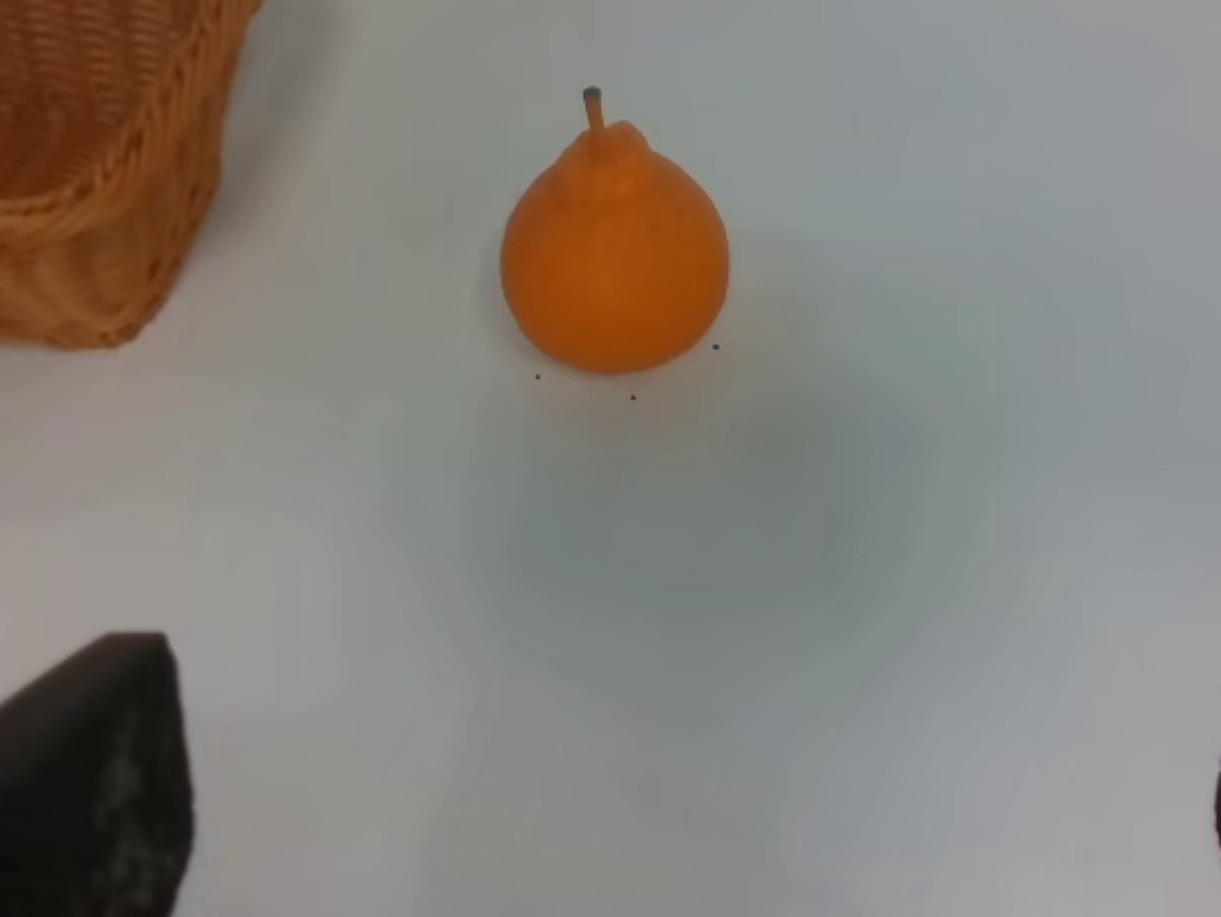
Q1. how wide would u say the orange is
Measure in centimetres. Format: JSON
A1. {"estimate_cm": 8.0}

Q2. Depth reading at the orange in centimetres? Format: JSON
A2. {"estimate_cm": 45.7}

